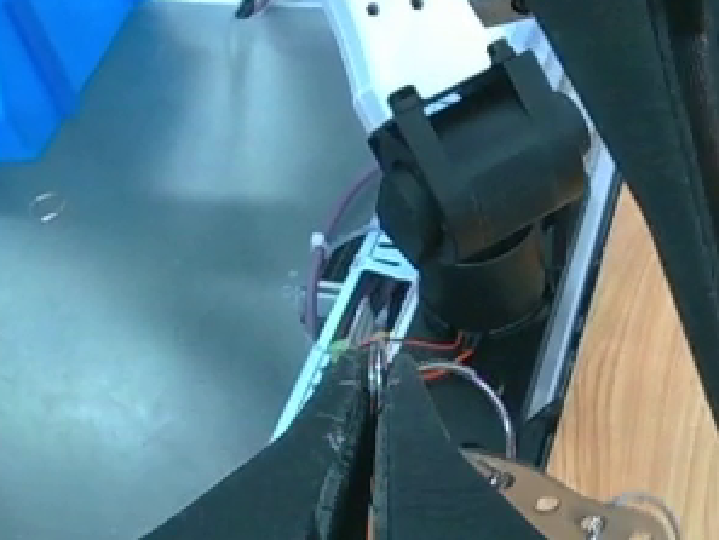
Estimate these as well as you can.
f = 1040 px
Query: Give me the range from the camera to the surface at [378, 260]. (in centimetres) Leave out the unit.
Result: 58.2
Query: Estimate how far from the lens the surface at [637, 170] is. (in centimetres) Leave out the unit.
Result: 12.7
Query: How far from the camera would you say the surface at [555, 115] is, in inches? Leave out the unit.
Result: 17.0
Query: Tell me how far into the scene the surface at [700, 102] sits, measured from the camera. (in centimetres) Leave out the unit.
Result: 12.2
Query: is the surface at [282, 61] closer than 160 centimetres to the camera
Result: yep
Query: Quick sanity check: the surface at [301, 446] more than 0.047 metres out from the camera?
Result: yep
